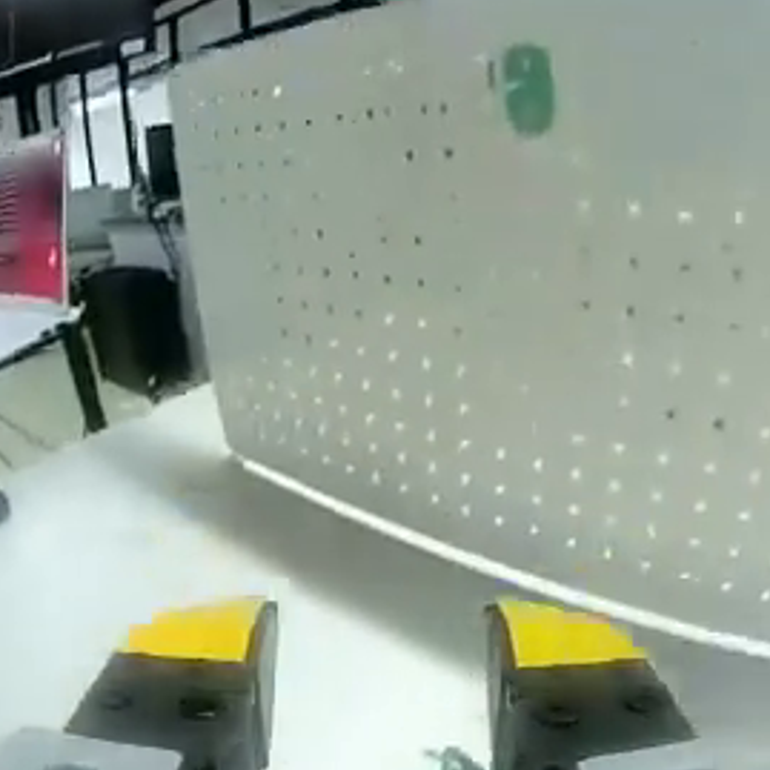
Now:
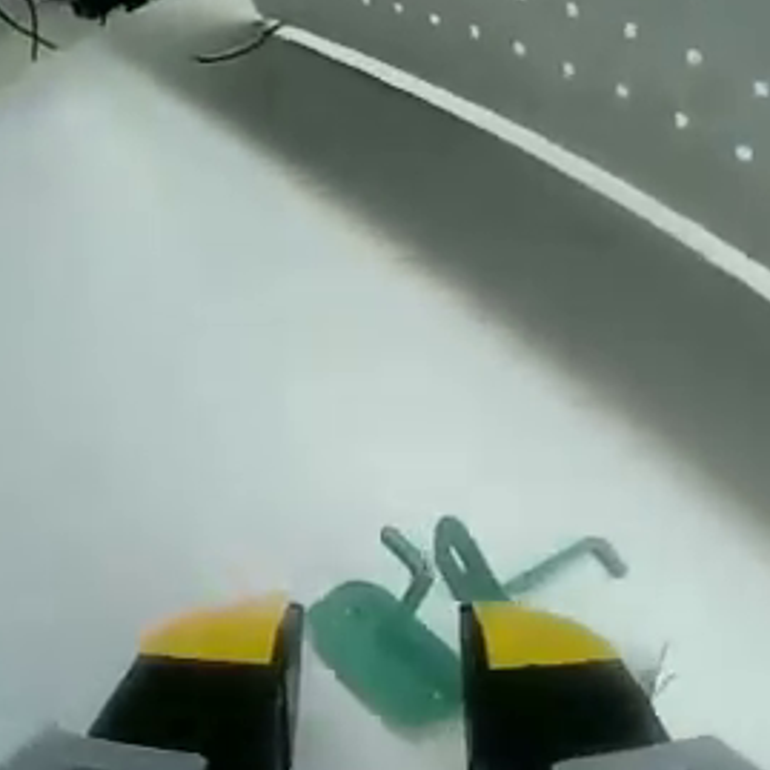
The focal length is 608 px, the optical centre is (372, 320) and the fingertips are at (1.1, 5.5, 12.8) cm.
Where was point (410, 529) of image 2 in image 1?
[436, 748]
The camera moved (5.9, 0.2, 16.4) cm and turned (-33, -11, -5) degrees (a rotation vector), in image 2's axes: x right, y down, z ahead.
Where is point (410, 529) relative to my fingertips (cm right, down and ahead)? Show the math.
Match in image 1: (436, 748)
Lens distortion: too large to triangulate
Depth by eye ~ 16.1 cm
Right of the camera ~ 1.0 cm
Down from the camera ~ 5.8 cm
From the fingertips = (right, down, depth) - fingertips = (1.0, 5.8, 16.1) - (1.1, 5.5, 12.8) = (-0.1, 0.3, 3.3) cm
Would the fingertips close on that exact spot? no
